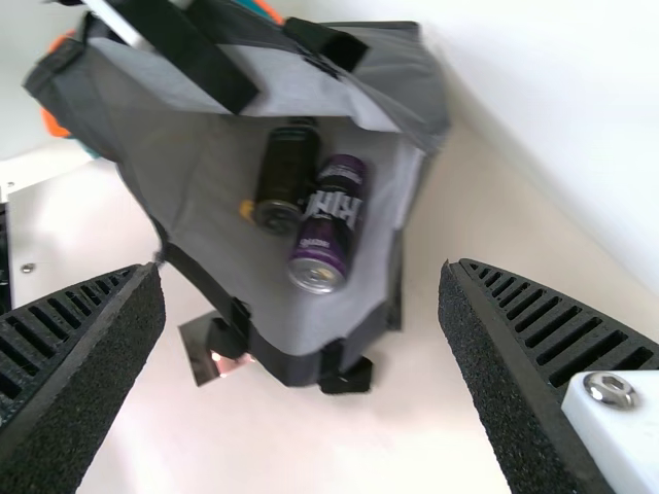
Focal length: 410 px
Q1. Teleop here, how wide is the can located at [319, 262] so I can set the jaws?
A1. My estimate is 5.4 centimeters.

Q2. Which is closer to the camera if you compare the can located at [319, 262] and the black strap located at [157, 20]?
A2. Closer: the black strap

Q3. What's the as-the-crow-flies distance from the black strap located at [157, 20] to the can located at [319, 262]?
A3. roughly 22.7 centimeters

